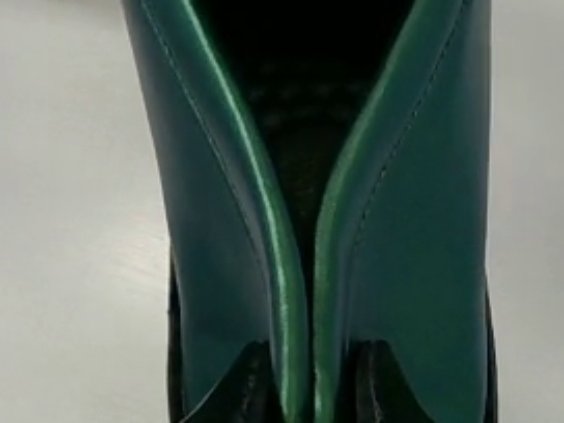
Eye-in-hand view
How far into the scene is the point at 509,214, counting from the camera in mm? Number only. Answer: 409
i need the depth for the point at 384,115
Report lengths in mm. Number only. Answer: 139
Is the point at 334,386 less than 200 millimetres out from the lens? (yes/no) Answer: Yes
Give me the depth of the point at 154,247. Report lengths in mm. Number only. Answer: 468
